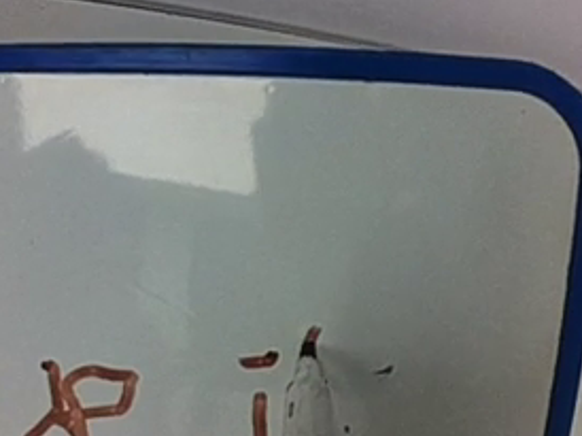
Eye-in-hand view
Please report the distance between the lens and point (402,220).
about 13.8 cm
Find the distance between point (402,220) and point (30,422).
about 9.2 cm
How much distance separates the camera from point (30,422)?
about 15.1 cm
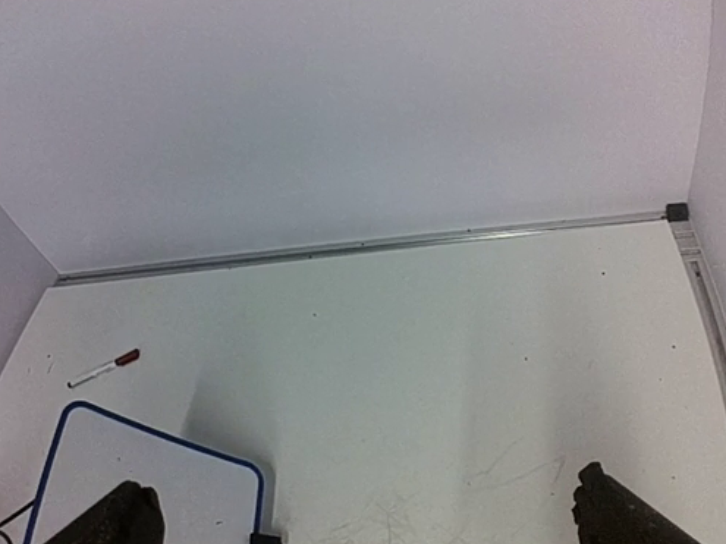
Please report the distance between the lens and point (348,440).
about 51.4 cm
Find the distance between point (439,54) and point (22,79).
about 58.1 cm
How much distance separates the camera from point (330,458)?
about 50.7 cm
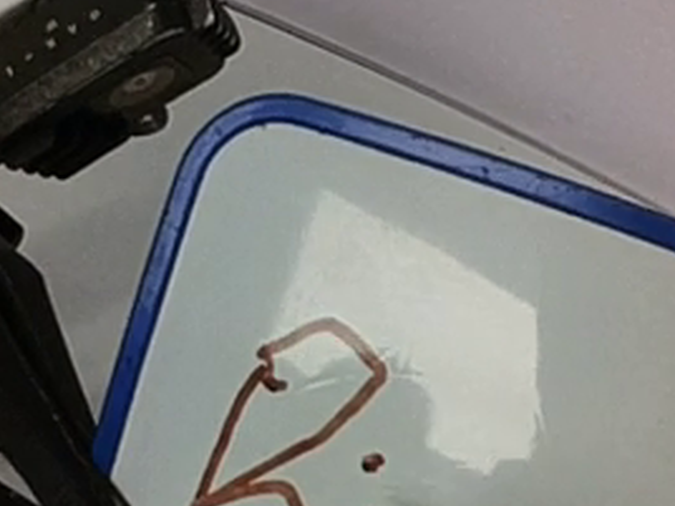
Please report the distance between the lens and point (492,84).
about 67.4 cm
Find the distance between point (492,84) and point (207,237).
about 54.4 cm
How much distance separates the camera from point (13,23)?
about 16.2 cm
